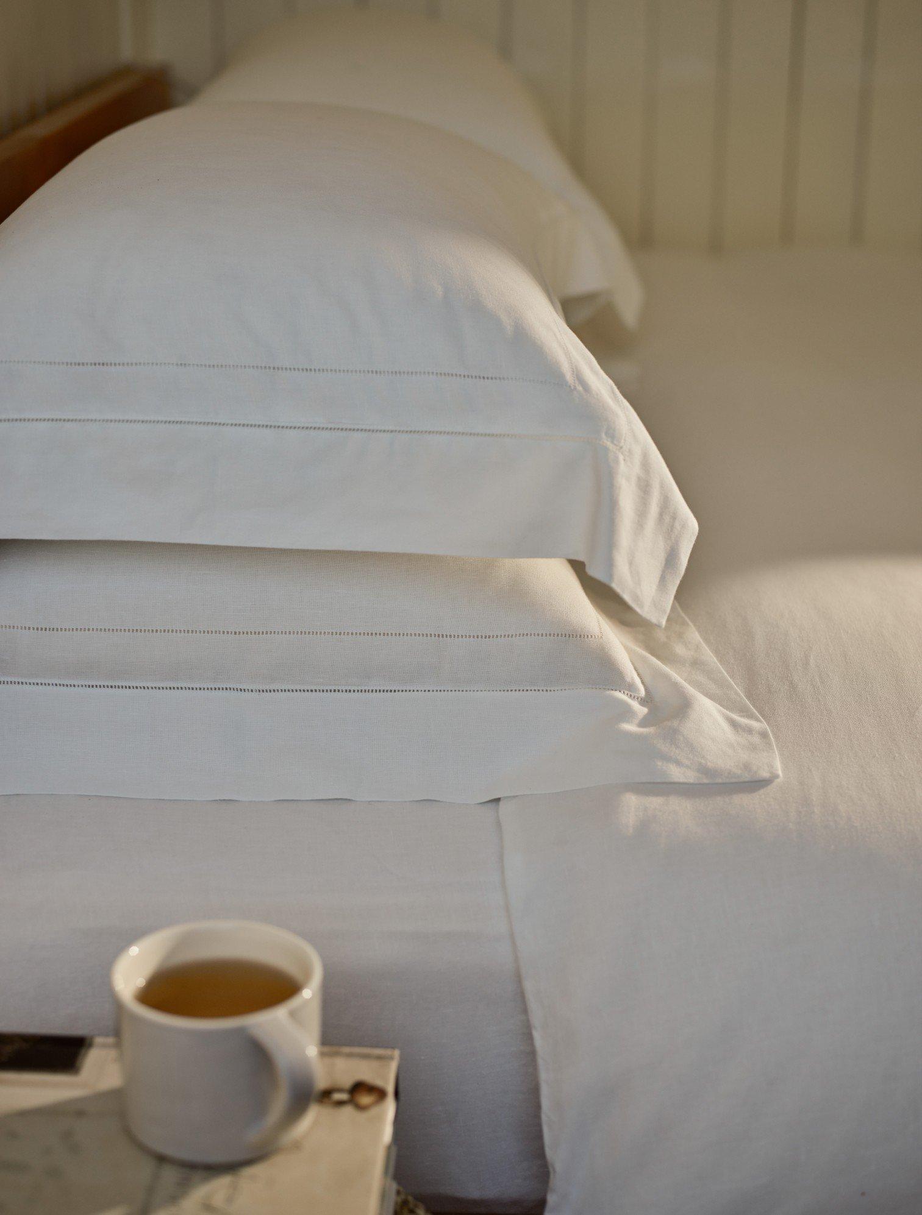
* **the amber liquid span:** 7.1 cm
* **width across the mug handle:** 1.7 cm
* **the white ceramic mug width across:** 8.0 cm
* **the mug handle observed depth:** 72.3 cm
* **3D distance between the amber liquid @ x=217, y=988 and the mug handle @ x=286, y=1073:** 6.1 cm
